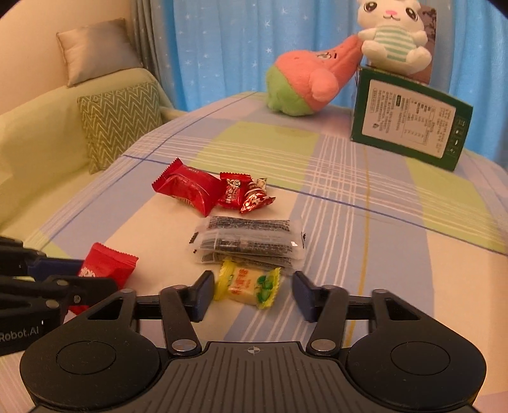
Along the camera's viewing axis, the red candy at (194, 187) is 21.7 centimeters out.
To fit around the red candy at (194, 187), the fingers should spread 3.4 centimeters.
